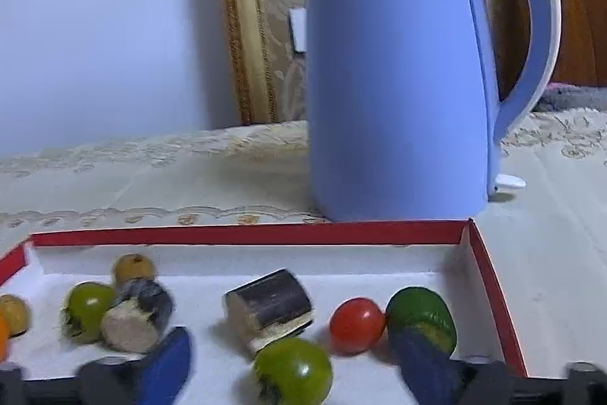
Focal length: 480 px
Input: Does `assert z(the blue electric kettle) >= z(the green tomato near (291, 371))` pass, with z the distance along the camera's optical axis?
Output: yes
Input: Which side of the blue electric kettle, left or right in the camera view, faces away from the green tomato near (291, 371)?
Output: right
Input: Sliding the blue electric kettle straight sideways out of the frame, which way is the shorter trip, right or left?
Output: right
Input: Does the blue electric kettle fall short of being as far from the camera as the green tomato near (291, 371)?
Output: no
